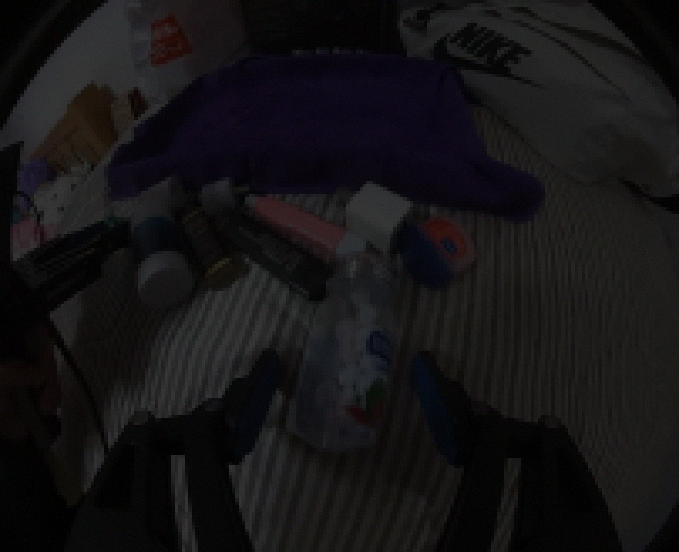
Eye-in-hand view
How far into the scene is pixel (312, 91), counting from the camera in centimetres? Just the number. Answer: 21.8
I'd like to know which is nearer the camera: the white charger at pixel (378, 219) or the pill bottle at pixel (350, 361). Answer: pill bottle
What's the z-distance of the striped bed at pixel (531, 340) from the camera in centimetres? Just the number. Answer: 11.6
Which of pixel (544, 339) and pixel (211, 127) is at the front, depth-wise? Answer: pixel (544, 339)
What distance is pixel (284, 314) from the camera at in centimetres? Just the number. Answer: 13.1
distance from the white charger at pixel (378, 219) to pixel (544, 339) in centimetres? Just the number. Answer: 11.6
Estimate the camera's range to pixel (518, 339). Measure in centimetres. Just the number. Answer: 11.8
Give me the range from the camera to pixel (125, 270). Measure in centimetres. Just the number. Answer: 15.1
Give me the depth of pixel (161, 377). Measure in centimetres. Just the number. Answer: 11.8
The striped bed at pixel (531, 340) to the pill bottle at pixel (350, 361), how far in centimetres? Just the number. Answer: 10.5
